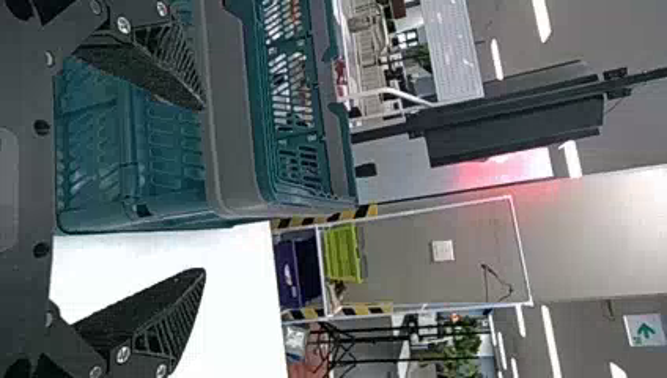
| pixel (x=559, y=27) observed depth | 3.4m |
| foreground pick, pixel (x=383, y=350) vs pixel (x=106, y=208) | Pixel (x=106, y=208) |
| 3D dist pixel (x=106, y=208) to pixel (x=335, y=136) | 0.3m |
| pixel (x=456, y=265) to pixel (x=383, y=350) straight line | 1.8m |
| distance from pixel (x=428, y=137) to pixel (x=559, y=27) | 3.0m |
| distance to pixel (x=411, y=257) minus distance to pixel (x=428, y=137) | 0.7m |
| depth of pixel (x=456, y=265) | 2.1m |
| camera range to pixel (x=335, y=136) | 0.6m |
